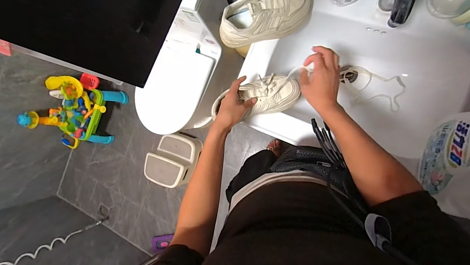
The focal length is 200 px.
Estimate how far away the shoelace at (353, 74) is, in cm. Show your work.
Endpoints: (339, 73), (406, 89)
Actual span ~ 21.4 cm
Apparent span = sqrt((406 - 339)**2 + (89 - 73)**2) = 69 px
Distance from the camera = focal length * actual span / apparent span = 200 * 21.4 / 69 = 62.0 cm
